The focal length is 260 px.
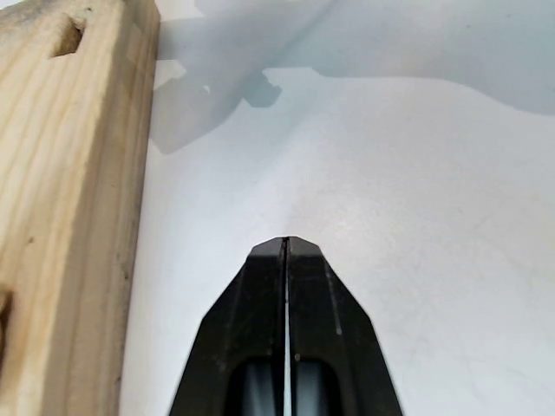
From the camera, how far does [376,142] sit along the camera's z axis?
0.436 feet

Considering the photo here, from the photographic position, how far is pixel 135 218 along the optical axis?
0.444 ft

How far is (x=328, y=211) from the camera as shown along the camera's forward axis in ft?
0.403

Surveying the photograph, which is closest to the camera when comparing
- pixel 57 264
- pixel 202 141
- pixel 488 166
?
pixel 57 264

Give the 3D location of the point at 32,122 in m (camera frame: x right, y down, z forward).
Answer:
(-0.122, -0.051, 0.127)

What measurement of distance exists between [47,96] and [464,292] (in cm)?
21.3

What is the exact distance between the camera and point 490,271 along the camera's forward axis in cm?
10.3

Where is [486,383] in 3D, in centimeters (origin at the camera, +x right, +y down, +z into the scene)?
(7.0, 5.4, 9.0)

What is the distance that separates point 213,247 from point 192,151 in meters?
0.062

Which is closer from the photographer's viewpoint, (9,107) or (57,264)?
(57,264)

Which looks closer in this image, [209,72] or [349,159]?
[349,159]

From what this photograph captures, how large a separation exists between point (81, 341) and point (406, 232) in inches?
5.28

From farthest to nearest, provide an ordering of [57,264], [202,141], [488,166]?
1. [202,141]
2. [488,166]
3. [57,264]

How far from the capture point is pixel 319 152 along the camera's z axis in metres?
0.136

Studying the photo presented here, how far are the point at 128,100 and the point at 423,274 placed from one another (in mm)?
175

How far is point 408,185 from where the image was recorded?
0.400 ft

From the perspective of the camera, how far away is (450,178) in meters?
0.120

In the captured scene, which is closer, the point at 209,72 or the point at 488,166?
the point at 488,166

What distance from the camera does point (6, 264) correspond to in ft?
0.316

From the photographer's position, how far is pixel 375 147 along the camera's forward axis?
13.2cm

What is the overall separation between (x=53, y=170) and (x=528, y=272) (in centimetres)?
19.6

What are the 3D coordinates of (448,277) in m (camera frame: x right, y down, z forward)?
(0.066, 0.020, 0.104)

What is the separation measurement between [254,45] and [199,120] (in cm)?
6.8
